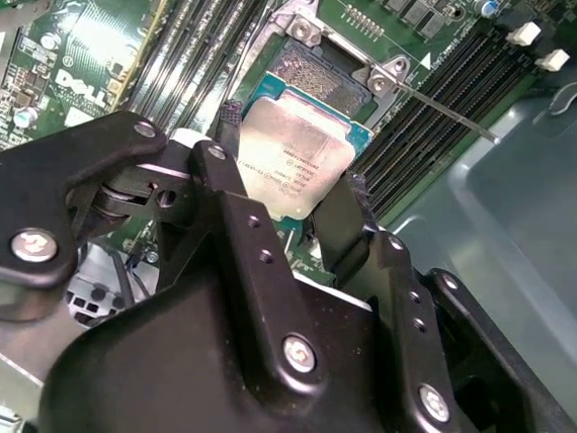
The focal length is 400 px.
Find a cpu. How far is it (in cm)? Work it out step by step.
Position in the image: (292, 160)
Edge pixels: (240, 123), (335, 182)
Size in pixels = √((335 − 240)² + (182 − 123)²) = 112 px
Actual size ≈ 4.2 cm
Depth = focal length × actual size ÷ size in pixels = 400 × 4.2 ÷ 112 = 15.0 cm
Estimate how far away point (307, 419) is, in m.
0.06
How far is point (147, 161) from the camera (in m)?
0.10
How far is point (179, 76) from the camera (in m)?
0.20
